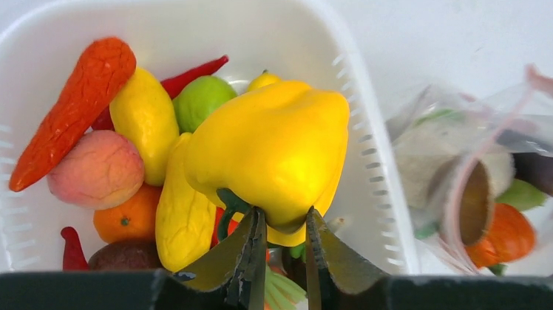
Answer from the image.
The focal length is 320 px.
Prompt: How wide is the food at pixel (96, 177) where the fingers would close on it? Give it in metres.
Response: 0.064 m

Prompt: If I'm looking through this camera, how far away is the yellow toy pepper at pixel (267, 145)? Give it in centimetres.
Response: 13.2 cm

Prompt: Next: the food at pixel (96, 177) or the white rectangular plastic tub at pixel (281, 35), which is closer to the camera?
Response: The food

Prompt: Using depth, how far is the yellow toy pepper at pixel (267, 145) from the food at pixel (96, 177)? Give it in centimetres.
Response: 17.8 cm

